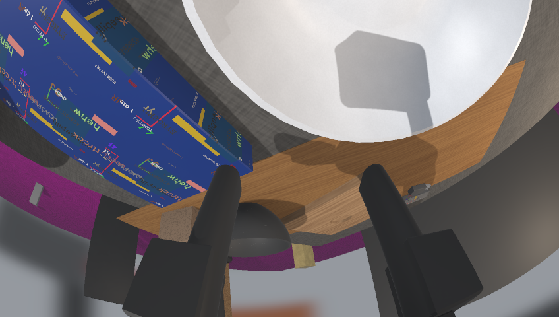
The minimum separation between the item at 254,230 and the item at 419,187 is 0.191 metres.
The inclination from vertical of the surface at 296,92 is 33°.
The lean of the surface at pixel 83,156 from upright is 90°.
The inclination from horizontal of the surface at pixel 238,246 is 75°.
